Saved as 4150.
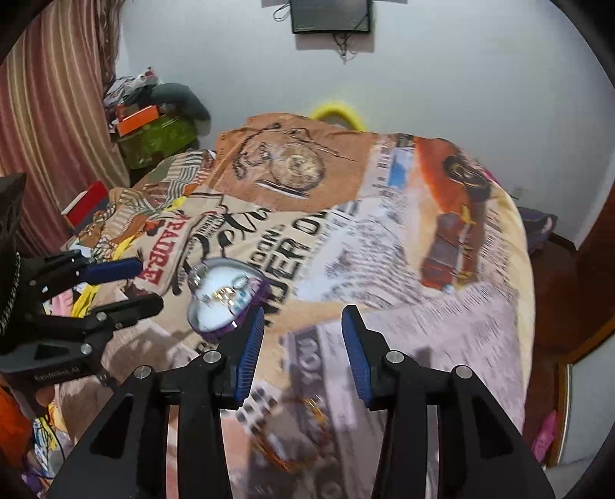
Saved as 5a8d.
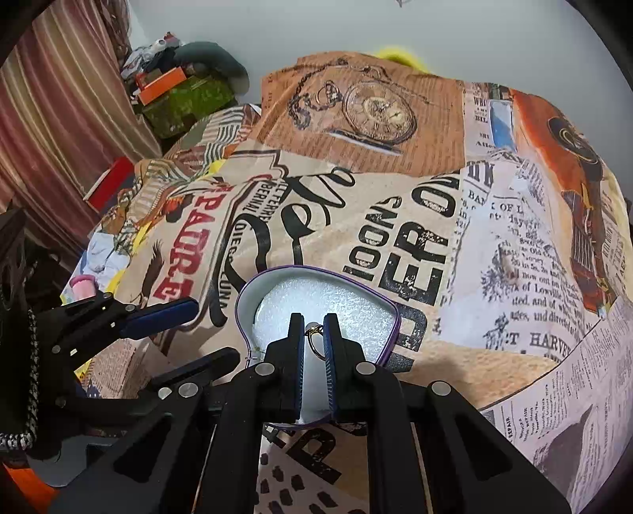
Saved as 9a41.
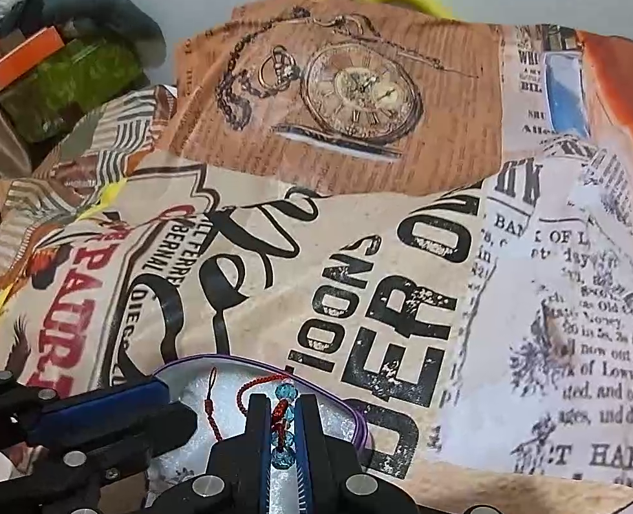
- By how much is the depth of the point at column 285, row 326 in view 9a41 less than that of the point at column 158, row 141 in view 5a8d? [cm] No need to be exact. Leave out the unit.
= 110
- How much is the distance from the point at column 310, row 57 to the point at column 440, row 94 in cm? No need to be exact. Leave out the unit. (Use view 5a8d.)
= 32
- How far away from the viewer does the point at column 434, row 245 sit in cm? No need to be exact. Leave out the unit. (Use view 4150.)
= 34
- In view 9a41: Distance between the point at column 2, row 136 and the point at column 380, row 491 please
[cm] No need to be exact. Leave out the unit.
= 182
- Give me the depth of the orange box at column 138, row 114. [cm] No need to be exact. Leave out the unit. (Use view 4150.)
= 101
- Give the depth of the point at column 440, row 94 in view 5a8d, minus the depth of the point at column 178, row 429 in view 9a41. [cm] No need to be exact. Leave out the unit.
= 25
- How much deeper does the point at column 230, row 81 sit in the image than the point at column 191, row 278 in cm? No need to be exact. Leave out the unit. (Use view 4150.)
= 89
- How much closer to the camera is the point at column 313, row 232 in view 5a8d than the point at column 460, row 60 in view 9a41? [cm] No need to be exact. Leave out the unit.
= 25
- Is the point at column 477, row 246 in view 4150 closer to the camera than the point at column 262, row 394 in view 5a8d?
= No.
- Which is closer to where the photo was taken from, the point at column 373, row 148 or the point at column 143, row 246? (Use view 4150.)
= point at column 143, row 246
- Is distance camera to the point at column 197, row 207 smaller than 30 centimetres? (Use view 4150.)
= No.
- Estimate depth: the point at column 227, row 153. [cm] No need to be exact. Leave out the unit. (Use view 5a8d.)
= 71
